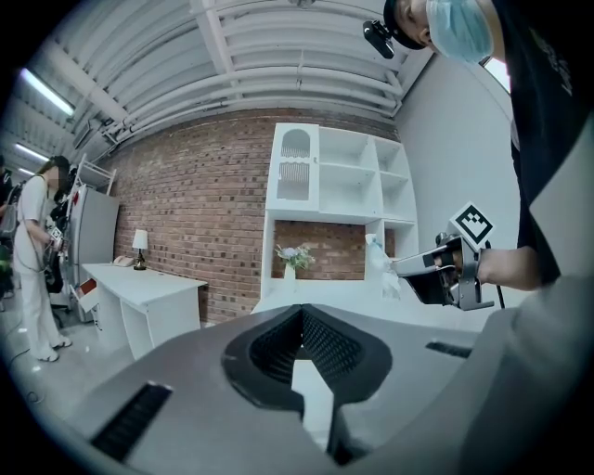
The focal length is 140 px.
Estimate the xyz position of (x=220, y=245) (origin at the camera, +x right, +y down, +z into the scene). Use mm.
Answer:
(-639, 75, 1065)

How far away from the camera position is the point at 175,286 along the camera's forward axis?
0.779 metres

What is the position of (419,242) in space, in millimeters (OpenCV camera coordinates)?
(1145, 60, 1093)

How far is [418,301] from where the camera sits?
649mm

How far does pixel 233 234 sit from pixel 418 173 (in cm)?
181.3

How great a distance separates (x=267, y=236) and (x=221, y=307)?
782 millimetres

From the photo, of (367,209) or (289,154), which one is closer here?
(289,154)

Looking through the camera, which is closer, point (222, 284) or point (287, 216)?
point (287, 216)

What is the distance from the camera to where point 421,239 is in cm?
106.2

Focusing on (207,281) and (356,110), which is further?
(356,110)

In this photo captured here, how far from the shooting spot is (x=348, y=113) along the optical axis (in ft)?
4.120

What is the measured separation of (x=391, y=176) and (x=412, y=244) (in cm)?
50.5

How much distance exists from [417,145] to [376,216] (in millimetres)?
1094

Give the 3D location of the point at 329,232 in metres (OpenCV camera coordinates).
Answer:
(0.251, -0.031, 1.095)

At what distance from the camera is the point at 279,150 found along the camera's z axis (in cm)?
81.0

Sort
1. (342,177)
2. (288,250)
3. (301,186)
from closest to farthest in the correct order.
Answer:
(301,186), (288,250), (342,177)

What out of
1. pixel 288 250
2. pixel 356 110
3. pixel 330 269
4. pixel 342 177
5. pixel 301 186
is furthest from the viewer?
pixel 356 110

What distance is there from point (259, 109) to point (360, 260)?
73.62 inches

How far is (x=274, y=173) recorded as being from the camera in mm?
792

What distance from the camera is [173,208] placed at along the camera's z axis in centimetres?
107.9

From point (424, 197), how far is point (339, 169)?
36.00 inches

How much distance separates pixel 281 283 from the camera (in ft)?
3.172

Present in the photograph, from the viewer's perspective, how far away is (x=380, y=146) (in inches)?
36.61
